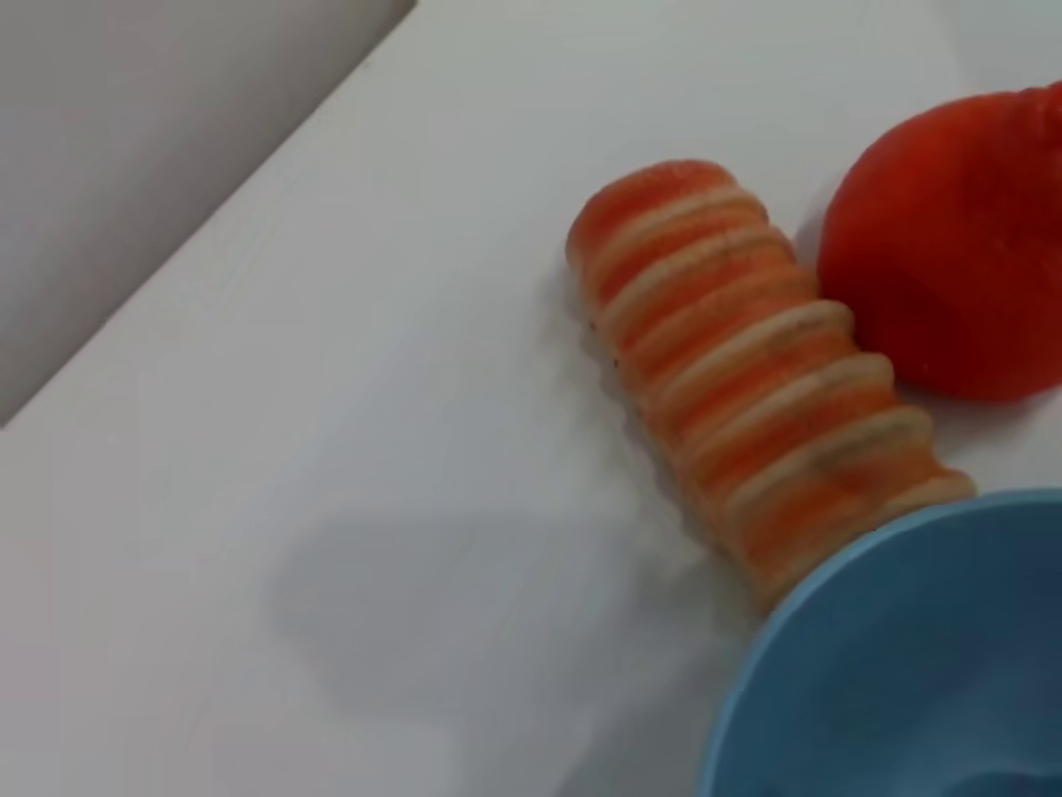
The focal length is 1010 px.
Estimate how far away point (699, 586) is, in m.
0.270
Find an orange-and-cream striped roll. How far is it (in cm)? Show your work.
Pixel: (755, 407)
Edges: (646, 431), (843, 306)
Apparent size = sqrt((843 - 646)^2 + (431 - 306)^2) = 233 px
Physical size ≈ 6.1 cm
Depth = focal length * physical size / apparent size = 1010 * 6.1 / 233 = 26.4 cm
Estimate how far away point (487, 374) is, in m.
0.305
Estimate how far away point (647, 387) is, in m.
0.271
